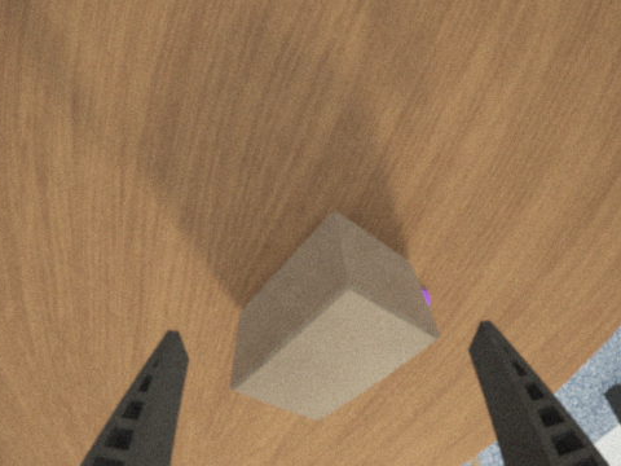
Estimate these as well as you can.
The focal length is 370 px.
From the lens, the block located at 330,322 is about 4 in away.
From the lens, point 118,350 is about 7 in away.
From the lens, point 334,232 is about 5 in away.
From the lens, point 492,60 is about 4 in away.
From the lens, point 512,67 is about 4 in away.
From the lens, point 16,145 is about 5 in away.
